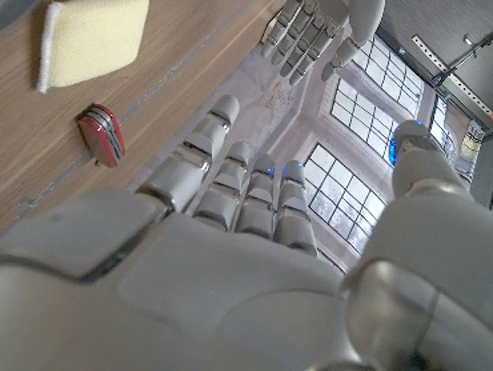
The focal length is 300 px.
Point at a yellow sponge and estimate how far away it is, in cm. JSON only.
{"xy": [93, 26], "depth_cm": 24.0}
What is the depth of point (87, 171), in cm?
44.1
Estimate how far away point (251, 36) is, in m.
0.794
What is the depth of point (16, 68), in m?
0.226
